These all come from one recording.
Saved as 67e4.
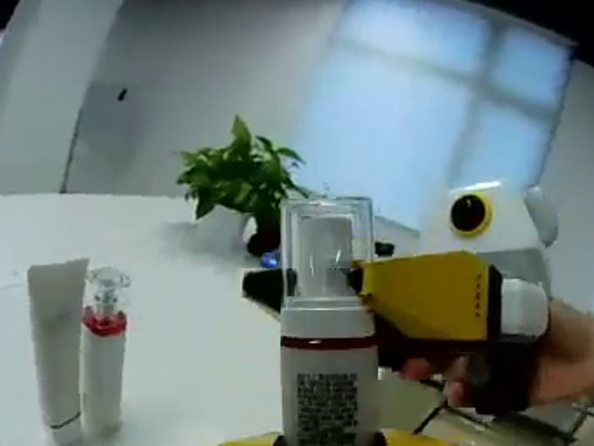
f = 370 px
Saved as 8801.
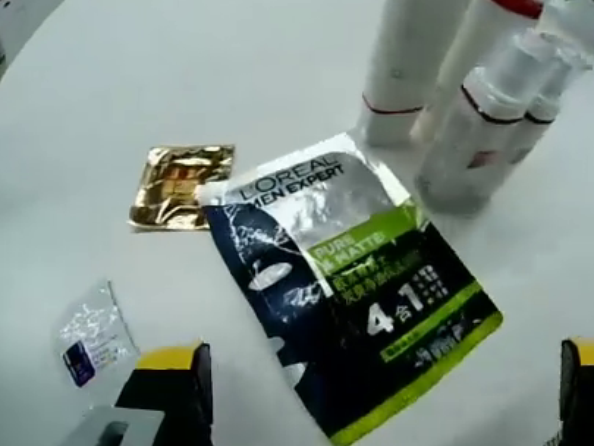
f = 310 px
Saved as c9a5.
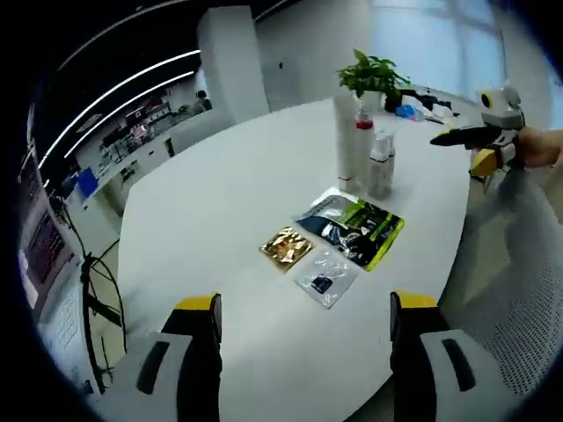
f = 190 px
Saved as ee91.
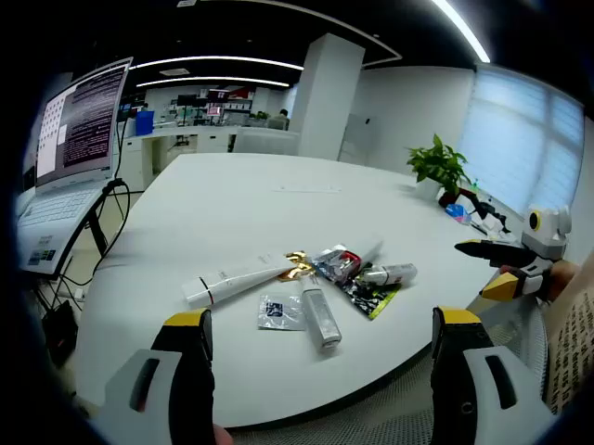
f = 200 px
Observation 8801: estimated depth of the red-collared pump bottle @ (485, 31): 126 mm
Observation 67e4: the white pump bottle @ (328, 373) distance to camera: 89 mm
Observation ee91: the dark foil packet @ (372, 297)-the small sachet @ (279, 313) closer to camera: The small sachet
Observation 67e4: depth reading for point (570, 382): 165 mm
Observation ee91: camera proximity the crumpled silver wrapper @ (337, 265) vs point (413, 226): The crumpled silver wrapper @ (337, 265)
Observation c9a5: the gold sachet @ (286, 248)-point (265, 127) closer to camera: The gold sachet @ (286, 248)
